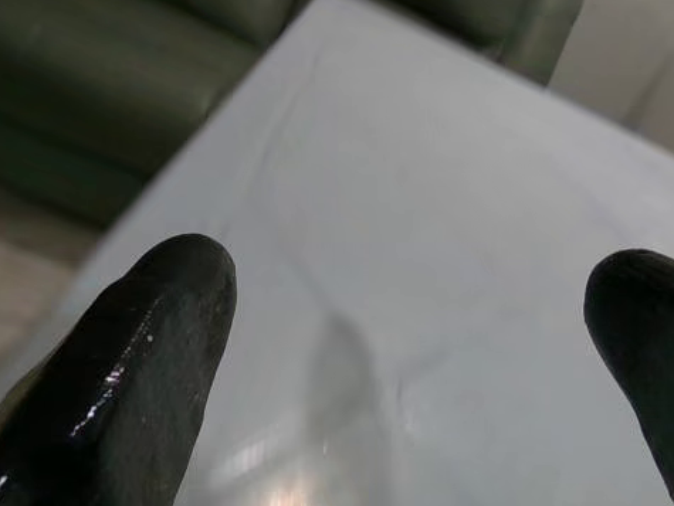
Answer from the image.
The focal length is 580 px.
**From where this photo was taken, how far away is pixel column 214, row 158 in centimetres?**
25.9 cm.

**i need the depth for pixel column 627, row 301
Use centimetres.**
8.9 cm.

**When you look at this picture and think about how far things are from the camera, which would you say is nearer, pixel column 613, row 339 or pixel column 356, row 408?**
Pixel column 613, row 339.

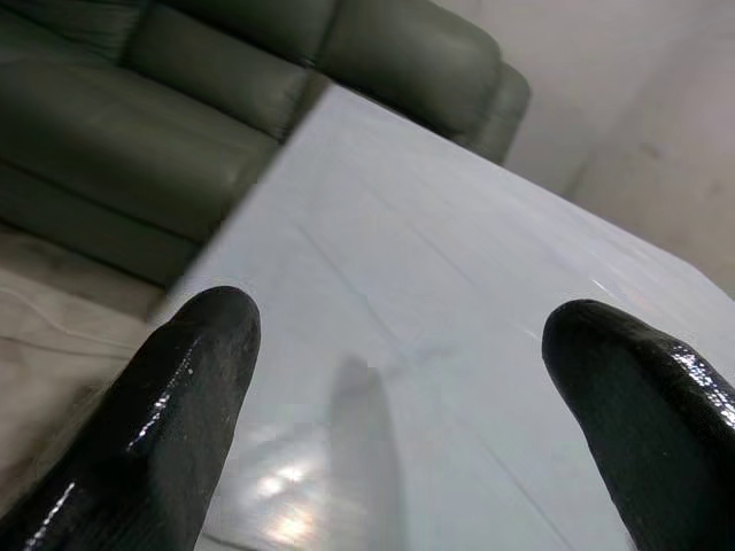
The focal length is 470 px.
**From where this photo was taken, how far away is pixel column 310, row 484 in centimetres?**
13.0 cm.

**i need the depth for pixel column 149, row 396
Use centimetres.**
6.0 cm.

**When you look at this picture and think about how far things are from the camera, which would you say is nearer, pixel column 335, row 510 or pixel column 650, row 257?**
Pixel column 335, row 510.

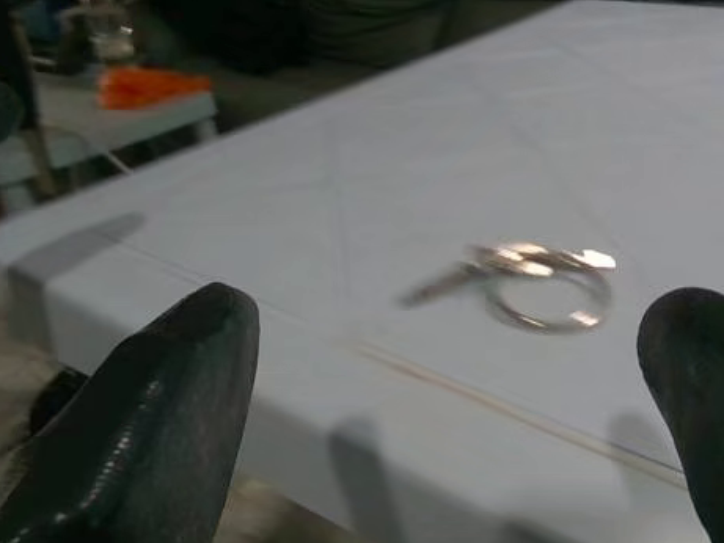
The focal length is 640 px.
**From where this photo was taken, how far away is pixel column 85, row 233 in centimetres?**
28.0 cm.

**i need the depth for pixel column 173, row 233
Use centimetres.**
27.7 cm.

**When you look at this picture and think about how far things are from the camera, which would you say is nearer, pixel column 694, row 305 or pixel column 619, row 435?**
Pixel column 694, row 305.

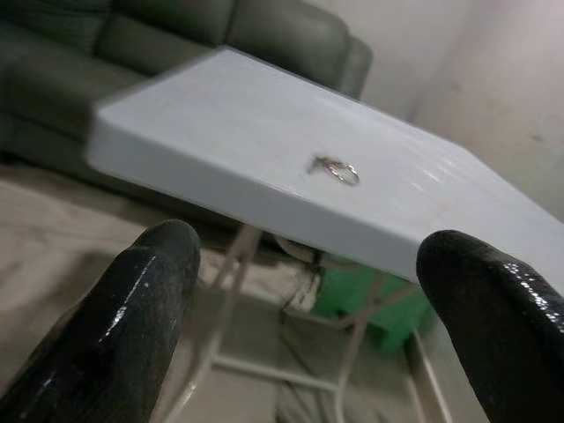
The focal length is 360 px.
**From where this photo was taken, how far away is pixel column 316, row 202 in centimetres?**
29.1 cm.

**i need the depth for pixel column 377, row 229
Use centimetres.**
30.0 cm.

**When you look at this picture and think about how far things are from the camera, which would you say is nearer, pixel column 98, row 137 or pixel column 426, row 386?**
Pixel column 98, row 137.

